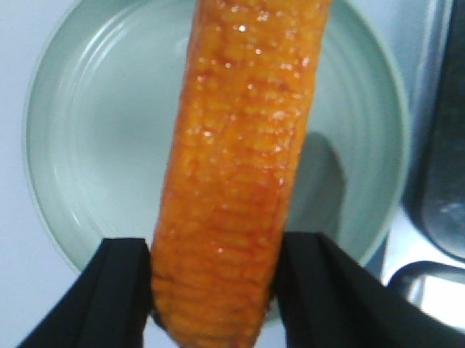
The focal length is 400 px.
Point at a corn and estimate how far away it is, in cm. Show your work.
Location: (259, 24)
Edge pixels: (171, 147), (296, 170)
Apparent size = √((296 − 171)² + (170 − 147)²) = 127 px
Actual size ≈ 3.4 cm
Depth = focal length × actual size / apparent size = 400 × 3.4 / 127 = 10.7 cm
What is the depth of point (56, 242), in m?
0.216
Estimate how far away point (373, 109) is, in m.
0.188
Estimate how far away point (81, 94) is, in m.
0.235
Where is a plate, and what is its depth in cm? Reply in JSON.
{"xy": [103, 102], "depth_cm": 23.3}
